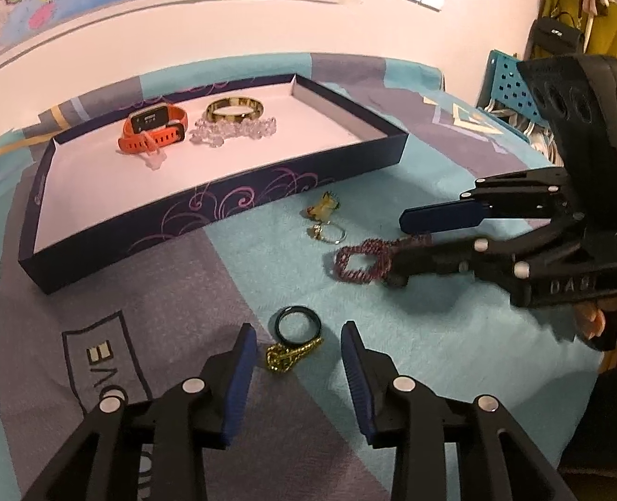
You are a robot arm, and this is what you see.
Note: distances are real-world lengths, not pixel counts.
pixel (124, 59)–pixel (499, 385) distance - 19 in
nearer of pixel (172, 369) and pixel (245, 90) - pixel (172, 369)
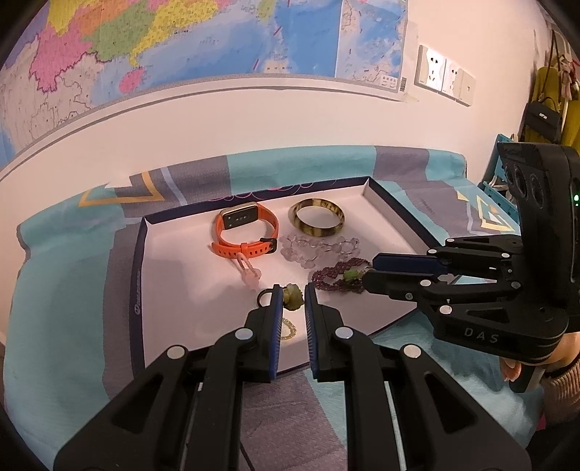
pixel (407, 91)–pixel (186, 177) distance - 16 in
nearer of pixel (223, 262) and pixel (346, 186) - pixel (223, 262)
